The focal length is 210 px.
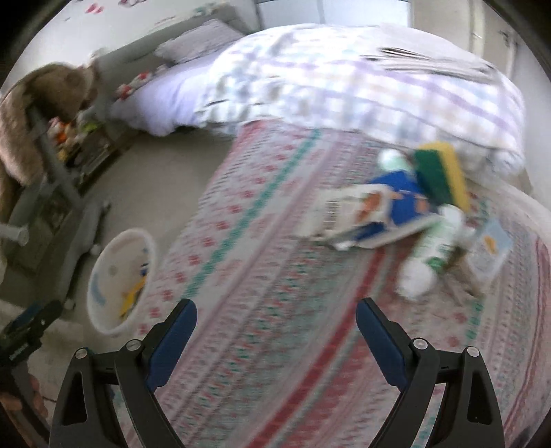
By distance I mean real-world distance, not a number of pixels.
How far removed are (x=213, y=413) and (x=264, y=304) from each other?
13.2 centimetres

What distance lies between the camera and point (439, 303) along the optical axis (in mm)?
173

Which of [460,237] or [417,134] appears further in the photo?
[417,134]

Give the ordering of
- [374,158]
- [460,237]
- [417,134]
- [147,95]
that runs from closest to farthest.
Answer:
1. [460,237]
2. [417,134]
3. [374,158]
4. [147,95]

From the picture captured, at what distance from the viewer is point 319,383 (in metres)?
0.16

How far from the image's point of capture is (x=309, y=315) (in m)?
0.20

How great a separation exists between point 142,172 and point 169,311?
107.5cm

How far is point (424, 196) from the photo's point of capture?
0.585 feet

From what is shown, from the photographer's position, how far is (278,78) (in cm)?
31.2

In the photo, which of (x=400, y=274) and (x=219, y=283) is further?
(x=219, y=283)

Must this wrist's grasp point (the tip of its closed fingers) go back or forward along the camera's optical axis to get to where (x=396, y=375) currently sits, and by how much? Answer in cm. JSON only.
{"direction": "back", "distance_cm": 6.8}

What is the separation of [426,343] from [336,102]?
1.042 feet

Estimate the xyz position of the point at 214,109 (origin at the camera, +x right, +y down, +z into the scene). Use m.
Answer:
(-0.145, -0.305, 0.402)

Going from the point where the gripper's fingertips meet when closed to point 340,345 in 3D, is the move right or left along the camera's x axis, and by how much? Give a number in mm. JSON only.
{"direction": "right", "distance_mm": 58}

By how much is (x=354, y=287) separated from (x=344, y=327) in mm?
42

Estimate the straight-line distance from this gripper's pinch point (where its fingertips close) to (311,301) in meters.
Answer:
0.08

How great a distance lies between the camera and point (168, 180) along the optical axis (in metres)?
0.86

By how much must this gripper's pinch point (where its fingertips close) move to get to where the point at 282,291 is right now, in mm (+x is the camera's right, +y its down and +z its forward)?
(4, 13, 83)

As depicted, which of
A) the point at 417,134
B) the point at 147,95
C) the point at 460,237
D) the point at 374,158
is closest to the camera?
the point at 460,237

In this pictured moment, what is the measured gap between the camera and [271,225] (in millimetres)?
254

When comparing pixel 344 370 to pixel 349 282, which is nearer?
pixel 344 370

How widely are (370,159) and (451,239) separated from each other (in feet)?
0.58

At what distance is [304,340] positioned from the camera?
18.5 centimetres

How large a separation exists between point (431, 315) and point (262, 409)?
193mm

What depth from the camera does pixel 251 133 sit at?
0.36 metres

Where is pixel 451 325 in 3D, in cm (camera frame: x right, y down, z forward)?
(18.6, 8.9, 15.7)

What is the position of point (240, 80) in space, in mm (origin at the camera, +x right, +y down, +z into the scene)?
(-73, -316, 323)
